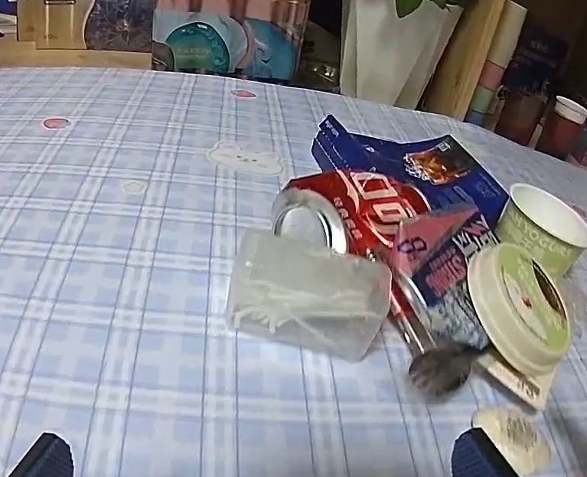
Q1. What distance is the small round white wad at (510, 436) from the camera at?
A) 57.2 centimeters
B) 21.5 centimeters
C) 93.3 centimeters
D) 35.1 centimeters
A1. B

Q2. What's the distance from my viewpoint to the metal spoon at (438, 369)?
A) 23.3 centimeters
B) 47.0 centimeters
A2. A

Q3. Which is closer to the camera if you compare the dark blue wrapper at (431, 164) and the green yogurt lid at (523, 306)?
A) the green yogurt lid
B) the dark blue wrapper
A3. A

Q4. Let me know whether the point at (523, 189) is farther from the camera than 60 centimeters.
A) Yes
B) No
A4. B

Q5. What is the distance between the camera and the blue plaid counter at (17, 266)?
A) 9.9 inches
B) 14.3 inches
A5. A

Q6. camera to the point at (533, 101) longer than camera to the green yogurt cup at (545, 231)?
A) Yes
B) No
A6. A

